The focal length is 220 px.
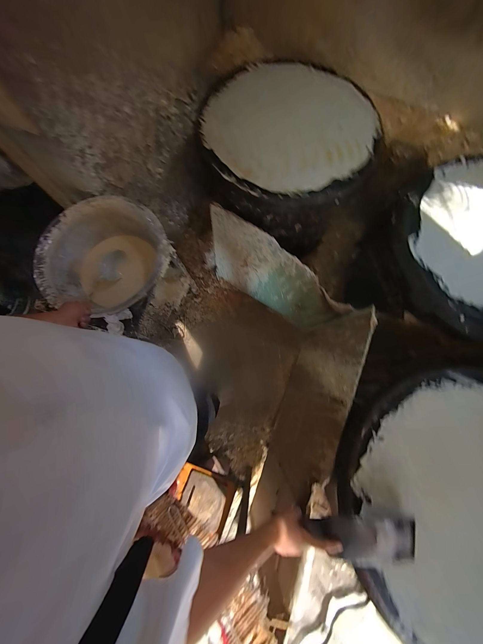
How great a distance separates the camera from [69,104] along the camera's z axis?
1.916 feet

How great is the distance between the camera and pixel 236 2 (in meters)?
0.89

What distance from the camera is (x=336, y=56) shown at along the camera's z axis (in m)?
0.97

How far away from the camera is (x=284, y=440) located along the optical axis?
988 mm

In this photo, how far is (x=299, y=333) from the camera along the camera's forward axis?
49.71 inches

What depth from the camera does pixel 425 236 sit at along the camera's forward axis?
635mm

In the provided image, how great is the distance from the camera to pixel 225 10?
925 mm

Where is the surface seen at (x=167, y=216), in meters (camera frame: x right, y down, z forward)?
(-0.385, -0.551, 1.145)

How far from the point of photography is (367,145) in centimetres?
69.6

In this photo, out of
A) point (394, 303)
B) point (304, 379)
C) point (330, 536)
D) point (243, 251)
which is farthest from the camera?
point (304, 379)

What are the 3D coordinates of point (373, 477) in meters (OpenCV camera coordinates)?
(0.316, 0.373, 0.528)

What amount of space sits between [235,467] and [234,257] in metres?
1.07

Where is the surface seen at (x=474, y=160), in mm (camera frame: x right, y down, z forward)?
(727, -504, 687)

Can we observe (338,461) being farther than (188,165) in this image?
No

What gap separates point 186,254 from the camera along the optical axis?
1.27m

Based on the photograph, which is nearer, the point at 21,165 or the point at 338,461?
the point at 338,461

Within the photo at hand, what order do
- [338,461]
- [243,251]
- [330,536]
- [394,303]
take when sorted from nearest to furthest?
[330,536] → [338,461] → [394,303] → [243,251]

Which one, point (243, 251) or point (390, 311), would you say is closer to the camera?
point (390, 311)

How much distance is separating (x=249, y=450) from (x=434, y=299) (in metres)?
1.10

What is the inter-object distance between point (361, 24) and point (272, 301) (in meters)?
1.17

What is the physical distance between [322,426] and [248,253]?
718 mm

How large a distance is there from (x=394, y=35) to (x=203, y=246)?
1092mm

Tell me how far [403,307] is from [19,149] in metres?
1.30
